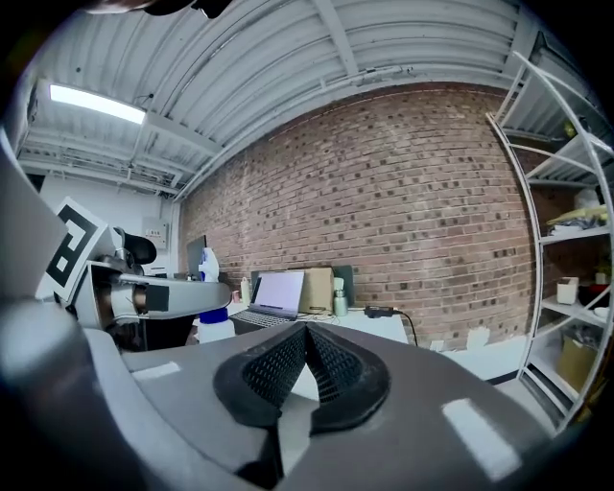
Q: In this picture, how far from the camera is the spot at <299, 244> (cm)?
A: I'd say 107.9 cm.
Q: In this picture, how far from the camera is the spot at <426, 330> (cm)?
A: I'd say 66.6 cm.
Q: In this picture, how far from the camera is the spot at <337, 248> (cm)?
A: I'd say 95.5 cm.
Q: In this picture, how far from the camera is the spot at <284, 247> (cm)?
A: I'd say 113.7 cm.
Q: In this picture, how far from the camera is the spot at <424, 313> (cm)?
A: I'd say 68.6 cm.
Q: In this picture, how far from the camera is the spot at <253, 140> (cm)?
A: I'd say 140.7 cm.
